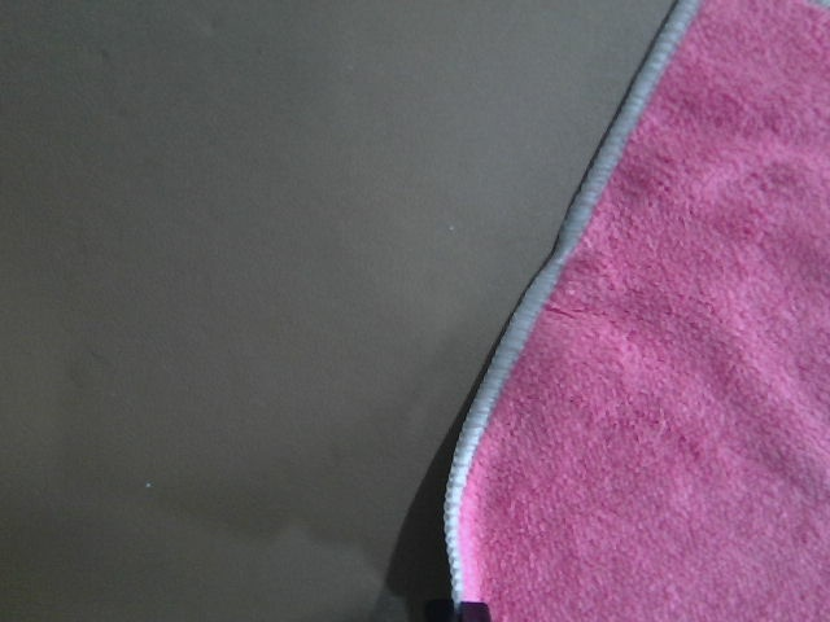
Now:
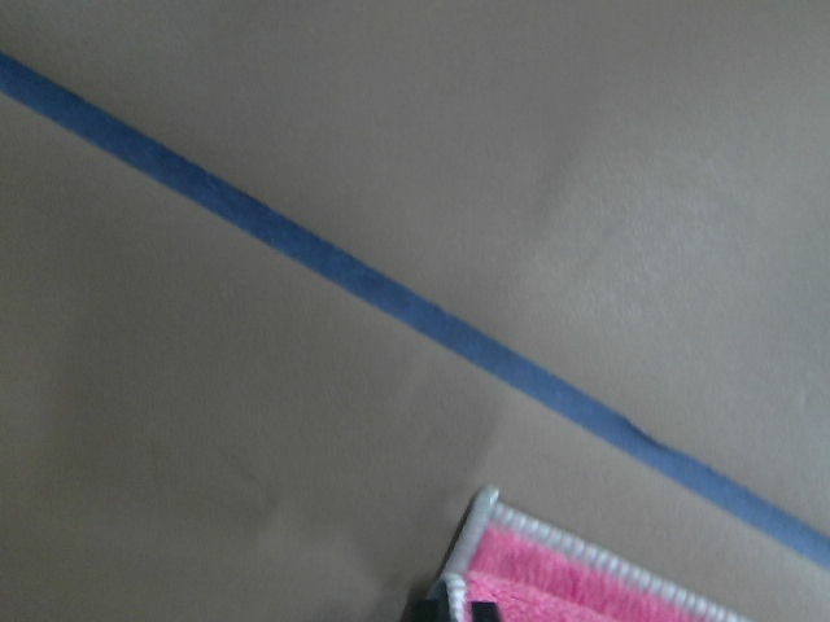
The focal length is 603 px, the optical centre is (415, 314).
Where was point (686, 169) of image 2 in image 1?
out of view
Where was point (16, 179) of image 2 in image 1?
out of view
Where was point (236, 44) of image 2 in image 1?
out of view
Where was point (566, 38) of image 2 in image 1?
out of view
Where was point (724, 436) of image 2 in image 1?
out of view
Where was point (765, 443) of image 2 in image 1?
out of view
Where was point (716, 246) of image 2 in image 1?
out of view
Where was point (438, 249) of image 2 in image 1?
out of view
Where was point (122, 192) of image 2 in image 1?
out of view
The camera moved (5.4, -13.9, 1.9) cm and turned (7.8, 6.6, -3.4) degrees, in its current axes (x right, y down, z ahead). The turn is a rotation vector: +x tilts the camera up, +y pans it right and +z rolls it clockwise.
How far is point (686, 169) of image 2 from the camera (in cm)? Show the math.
In image 1: out of view, so can't triangulate
Estimated depth ≈ 21.5 cm
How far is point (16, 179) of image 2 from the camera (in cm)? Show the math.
In image 1: out of view, so can't triangulate
Estimated depth ≈ 17.0 cm
